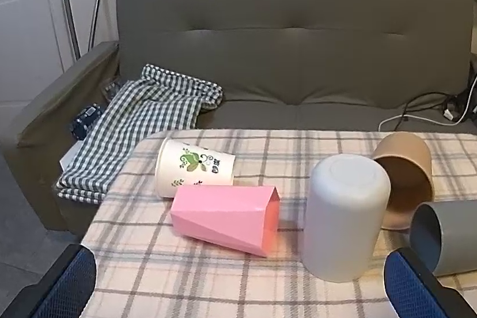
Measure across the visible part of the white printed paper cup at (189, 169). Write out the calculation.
Actual span ≈ 8.2 cm
Edge pixels: (155, 167), (232, 173)
Span in the image = √((232 - 155)² + (173 - 167)²) = 77 px
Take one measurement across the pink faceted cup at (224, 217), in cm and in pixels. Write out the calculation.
Actual span ≈ 5.9 cm
Edge pixels: (224, 185), (224, 248)
Span in the image = 248 - 185 = 63 px
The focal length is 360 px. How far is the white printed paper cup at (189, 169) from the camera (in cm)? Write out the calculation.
Depth = focal length × actual span / span in the image = 360 × 8.2 / 77 = 38.3 cm
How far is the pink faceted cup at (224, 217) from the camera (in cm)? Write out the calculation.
Depth = focal length × actual span / span in the image = 360 × 5.9 / 63 = 33.7 cm
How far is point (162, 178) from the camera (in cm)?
37.1
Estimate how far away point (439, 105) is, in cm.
98.3
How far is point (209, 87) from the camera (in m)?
1.060
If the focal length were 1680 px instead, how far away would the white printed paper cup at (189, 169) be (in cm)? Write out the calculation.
Depth = focal length × actual span / span in the image = 1680 × 8.2 / 77 = 178.9 cm
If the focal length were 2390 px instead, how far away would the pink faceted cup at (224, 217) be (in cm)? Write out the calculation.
Depth = focal length × actual span / span in the image = 2390 × 5.9 / 63 = 223.8 cm
